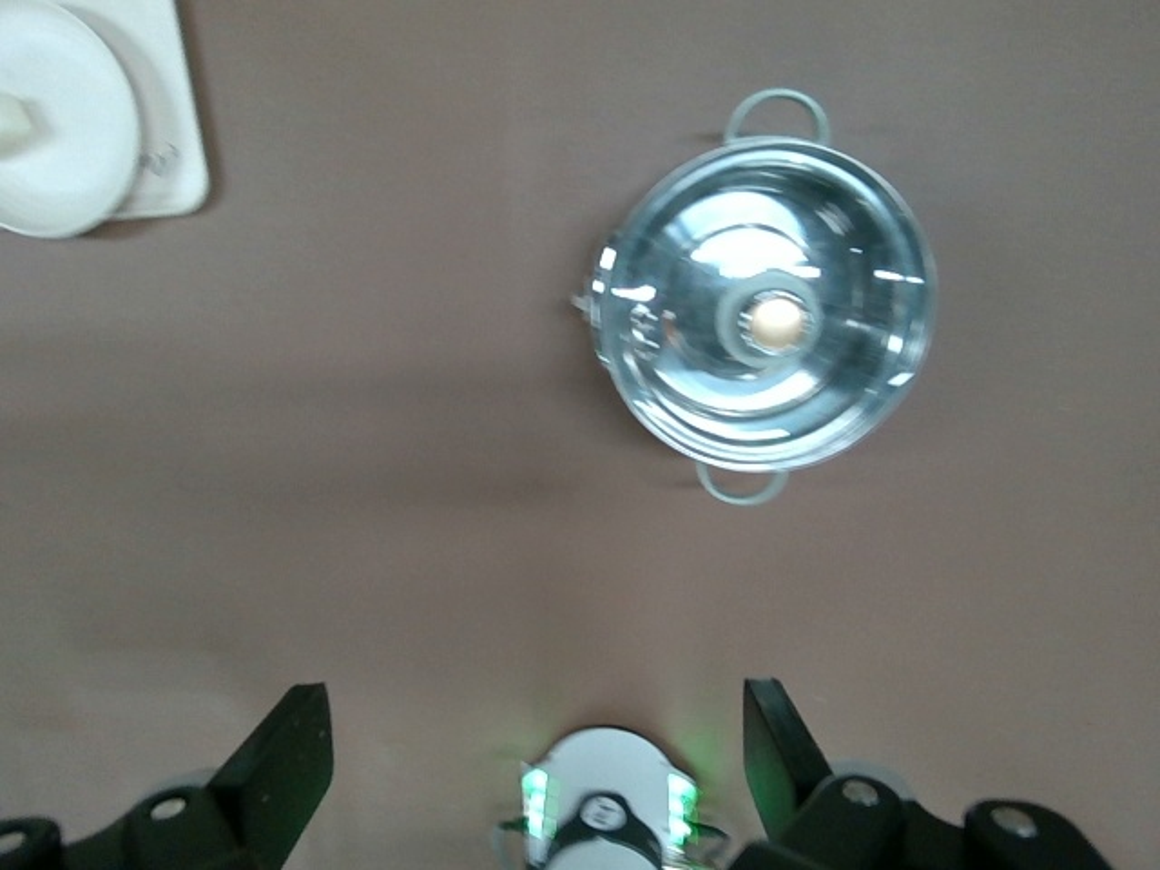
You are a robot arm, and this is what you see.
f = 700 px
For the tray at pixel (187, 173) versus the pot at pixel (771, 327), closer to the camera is the pot.
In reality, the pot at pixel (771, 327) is 26.7 centimetres wide.
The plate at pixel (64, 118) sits 63.4 centimetres from the camera.
